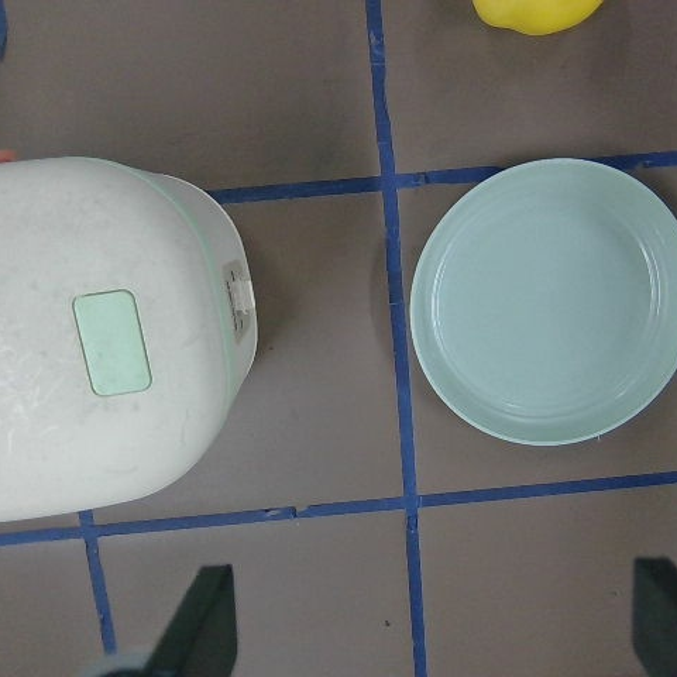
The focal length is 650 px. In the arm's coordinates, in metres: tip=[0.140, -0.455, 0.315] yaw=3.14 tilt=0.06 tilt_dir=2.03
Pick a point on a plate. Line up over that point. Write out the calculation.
Plate: pixel (554, 299)
Where the gripper would land: (386, 353)
Offset right in the picture ≈ 0.121 m
Offset up in the picture ≈ 0.038 m
Picture right, in the arm's axes = (cos(yaw), sin(yaw)) = (cos(3.14), sin(3.14)) = (-1.000, 0.002)
Picture up, in the arm's axes = (-sin(yaw), cos(yaw)) = (-0.002, -1.000)
Move = offset right × picture right + offset up × picture up = 0.121 × (-1.000, 0.002) + 0.038 × (-0.002, -1.000) = (-0.121, -0.038) m
Target = tip + move = (0.140, -0.455) + (-0.121, -0.038) = (0.019, -0.493) m
Length of the move = √((-0.121)² + (-0.038)²) = 0.127 m
Lined up before moving (within 0.02 m)? 0.127 ≥ 0.02, so no
